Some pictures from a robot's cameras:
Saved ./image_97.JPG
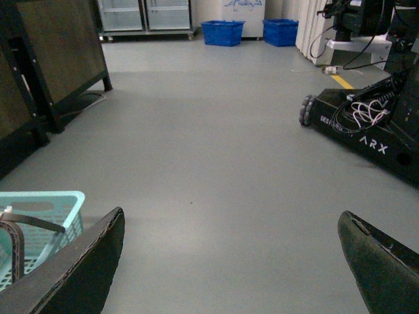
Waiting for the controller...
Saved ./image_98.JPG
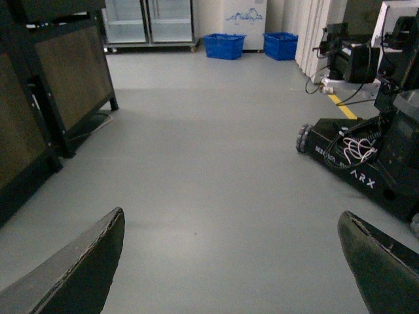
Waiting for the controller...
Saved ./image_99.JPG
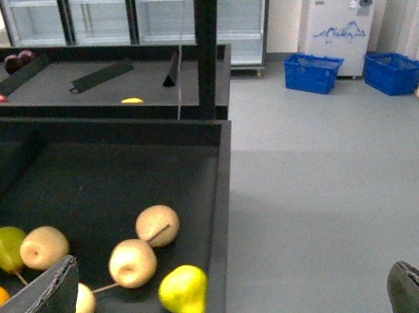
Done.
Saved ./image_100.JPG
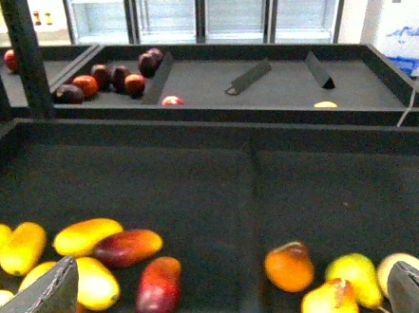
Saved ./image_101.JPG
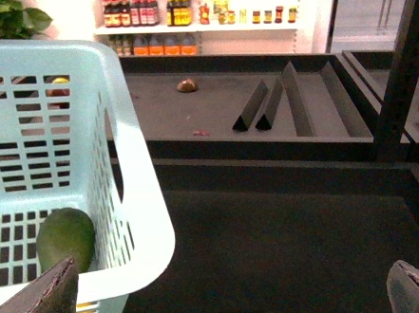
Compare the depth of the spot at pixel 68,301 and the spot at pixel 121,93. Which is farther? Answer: The spot at pixel 121,93, by depth.
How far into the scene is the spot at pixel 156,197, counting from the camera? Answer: The depth is 23.8 centimeters.
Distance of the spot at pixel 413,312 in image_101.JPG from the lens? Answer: Estimated at 8.7 centimeters.
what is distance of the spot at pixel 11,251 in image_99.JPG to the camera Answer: I'd say 64.8 centimeters.
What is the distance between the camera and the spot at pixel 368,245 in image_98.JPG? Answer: Roughly 8.2 centimeters.
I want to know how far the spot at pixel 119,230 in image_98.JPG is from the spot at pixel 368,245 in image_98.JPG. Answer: My estimate is 8.4 centimeters.
